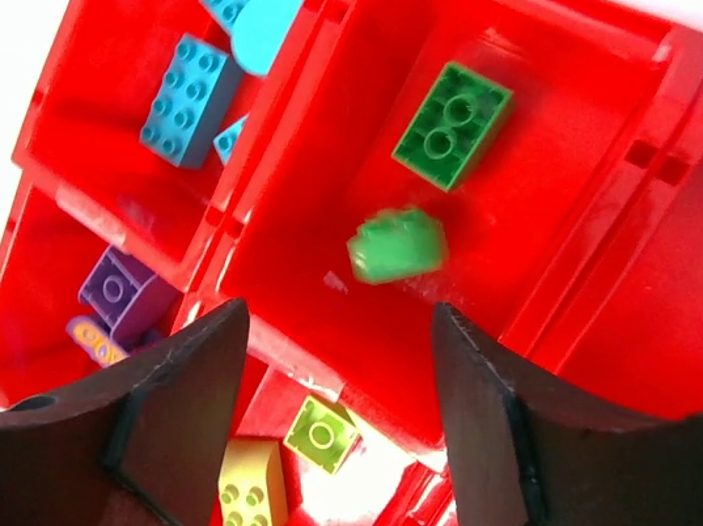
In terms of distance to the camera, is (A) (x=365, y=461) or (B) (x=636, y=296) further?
(A) (x=365, y=461)

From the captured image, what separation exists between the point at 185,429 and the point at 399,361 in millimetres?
126

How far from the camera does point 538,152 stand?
0.226 meters

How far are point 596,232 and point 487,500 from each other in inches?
3.87

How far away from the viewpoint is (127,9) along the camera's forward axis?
0.772 feet

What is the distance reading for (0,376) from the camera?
0.953 ft

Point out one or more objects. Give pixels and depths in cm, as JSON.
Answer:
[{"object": "blurred green brick", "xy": [398, 246], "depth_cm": 21.4}, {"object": "pale yellow brick", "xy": [252, 488], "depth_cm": 27.9}, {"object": "yellow-green brick", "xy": [322, 433], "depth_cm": 26.1}, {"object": "green flat brick", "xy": [453, 124], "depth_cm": 21.8}, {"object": "purple brick", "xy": [123, 289], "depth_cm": 27.2}]

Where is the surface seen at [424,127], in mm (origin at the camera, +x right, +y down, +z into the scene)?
(32, -59, 223)

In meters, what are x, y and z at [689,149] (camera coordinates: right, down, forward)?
(0.096, -0.032, 0.144)

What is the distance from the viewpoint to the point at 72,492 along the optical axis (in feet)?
0.203

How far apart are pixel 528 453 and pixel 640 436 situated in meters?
0.026

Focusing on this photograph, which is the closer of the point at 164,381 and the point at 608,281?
the point at 164,381

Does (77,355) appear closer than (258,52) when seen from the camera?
No

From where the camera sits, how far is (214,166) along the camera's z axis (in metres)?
0.284

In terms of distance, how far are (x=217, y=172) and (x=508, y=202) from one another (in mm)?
156

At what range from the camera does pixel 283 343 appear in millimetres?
192

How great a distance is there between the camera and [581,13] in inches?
7.24

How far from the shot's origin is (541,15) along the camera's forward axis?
0.185 metres
